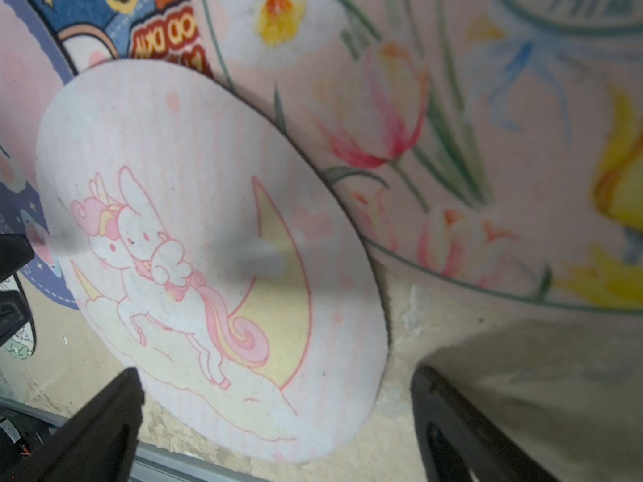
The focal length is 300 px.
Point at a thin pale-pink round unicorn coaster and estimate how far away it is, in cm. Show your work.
Position in the image: (209, 252)
Edge pixels: (63, 89), (358, 429)
Span in pixels = √((358 - 63)² + (429 - 89)²) = 450 px
Actual span ≈ 17.6 cm
Depth = focal length · actual span / span in pixels = 300 · 17.6 / 450 = 11.7 cm
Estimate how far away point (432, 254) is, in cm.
8.0
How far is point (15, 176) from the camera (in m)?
0.175
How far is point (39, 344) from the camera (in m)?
0.260
